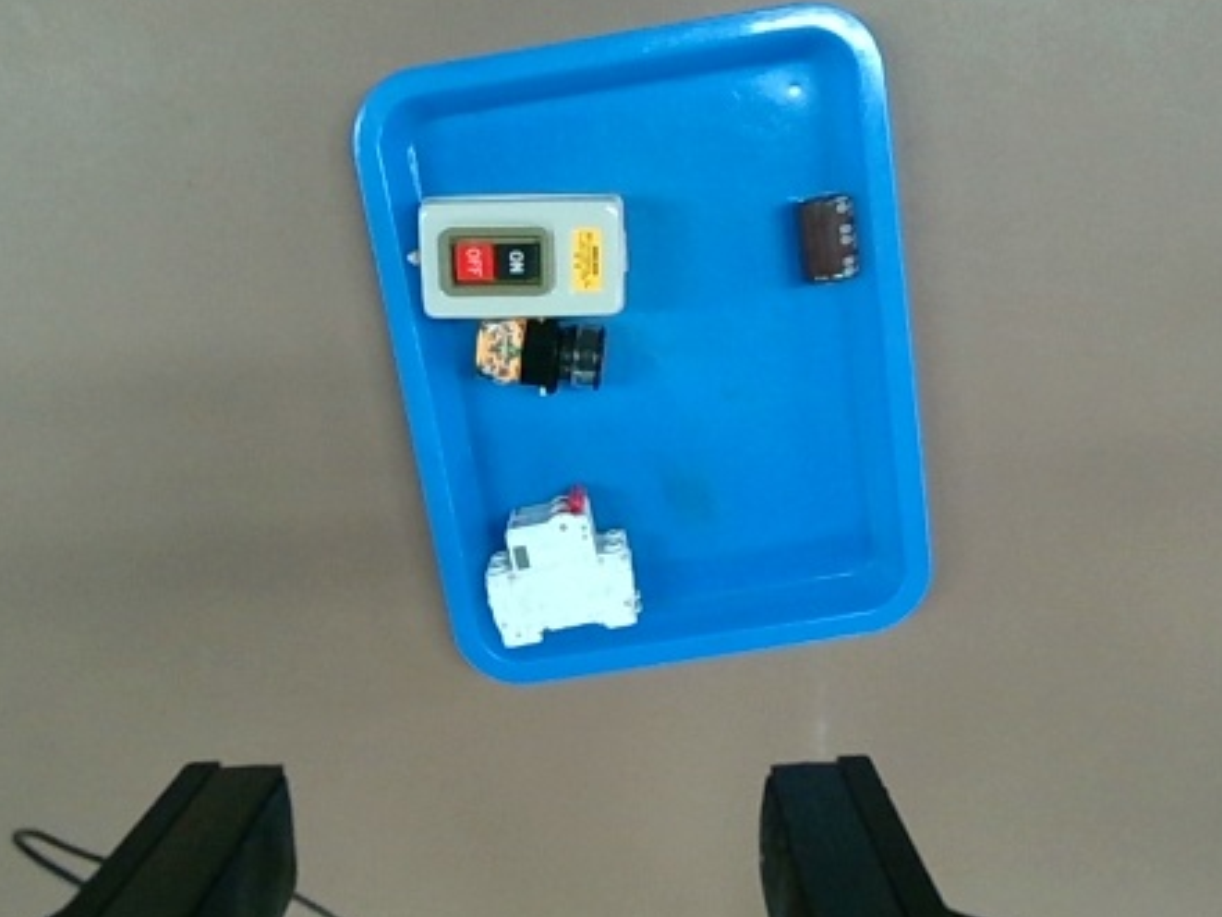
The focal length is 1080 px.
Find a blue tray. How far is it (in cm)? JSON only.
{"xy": [744, 441], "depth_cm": 59.7}
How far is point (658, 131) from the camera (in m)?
0.558
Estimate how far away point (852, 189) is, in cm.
55.0
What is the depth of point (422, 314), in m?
0.554
